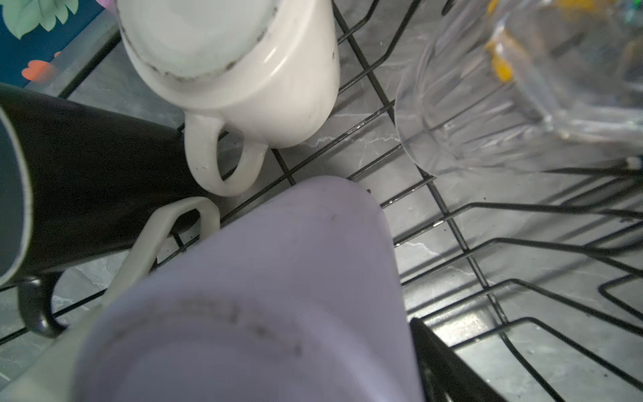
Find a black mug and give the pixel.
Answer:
(87,174)

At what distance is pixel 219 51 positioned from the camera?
0.07 metres

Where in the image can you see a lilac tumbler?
[260,295]

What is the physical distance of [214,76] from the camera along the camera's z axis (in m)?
0.08

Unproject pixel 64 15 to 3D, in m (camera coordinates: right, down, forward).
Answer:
(-0.236, -0.171, 0.218)

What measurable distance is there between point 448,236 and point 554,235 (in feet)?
0.21

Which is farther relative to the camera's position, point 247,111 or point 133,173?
point 133,173

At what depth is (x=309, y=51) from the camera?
0.272 feet

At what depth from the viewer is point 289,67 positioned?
3.15 inches

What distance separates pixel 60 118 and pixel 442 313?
245 mm

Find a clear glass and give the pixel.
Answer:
(504, 104)

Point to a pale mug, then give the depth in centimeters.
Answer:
[243,69], 7.5 centimeters

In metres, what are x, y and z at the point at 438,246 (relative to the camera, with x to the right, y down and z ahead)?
(0.097, 0.030, 0.166)

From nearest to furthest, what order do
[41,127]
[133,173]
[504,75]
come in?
1. [504,75]
2. [41,127]
3. [133,173]

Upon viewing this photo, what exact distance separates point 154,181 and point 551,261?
0.26m

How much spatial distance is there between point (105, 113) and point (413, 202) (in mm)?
196

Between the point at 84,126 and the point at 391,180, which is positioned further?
the point at 391,180

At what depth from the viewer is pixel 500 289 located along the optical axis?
162 mm

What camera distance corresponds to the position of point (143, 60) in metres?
0.08

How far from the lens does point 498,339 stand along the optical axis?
0.17 metres

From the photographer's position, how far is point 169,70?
0.08m
